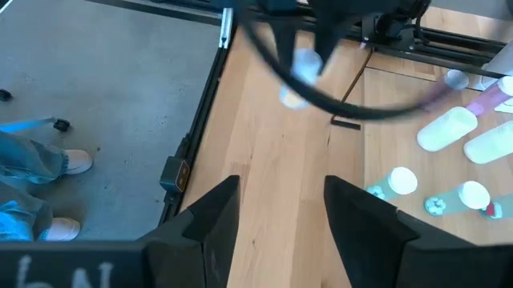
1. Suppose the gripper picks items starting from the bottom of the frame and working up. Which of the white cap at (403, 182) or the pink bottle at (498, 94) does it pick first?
the white cap
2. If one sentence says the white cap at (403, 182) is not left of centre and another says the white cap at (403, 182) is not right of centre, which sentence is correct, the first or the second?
the first
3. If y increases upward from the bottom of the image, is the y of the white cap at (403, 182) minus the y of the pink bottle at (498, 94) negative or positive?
negative
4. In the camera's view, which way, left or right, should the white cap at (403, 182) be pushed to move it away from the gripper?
right
